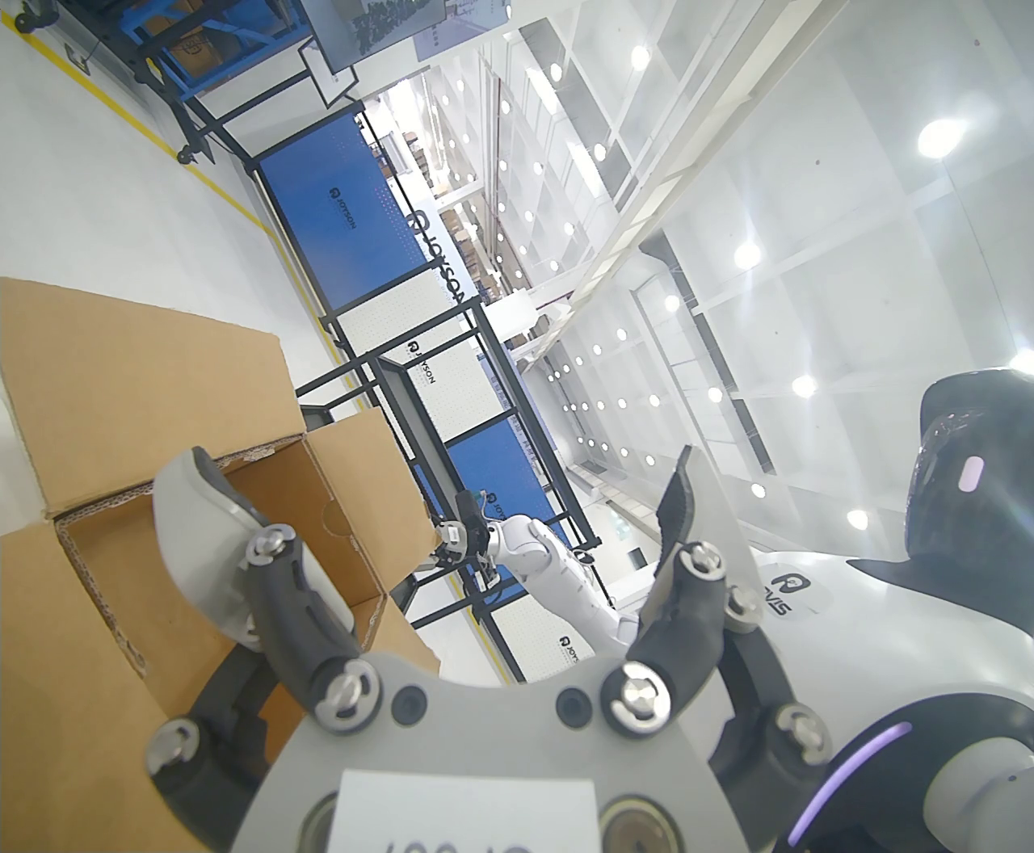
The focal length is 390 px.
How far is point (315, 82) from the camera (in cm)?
229.4
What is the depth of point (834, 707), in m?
0.28
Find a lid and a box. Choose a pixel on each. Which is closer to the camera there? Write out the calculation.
Lid: pixel (364, 466), depth ~ 51.6 cm
Box: pixel (113, 386), depth ~ 21.7 cm
Compare the depths: 21.7 < 51.6
Answer: box
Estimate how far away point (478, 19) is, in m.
2.76
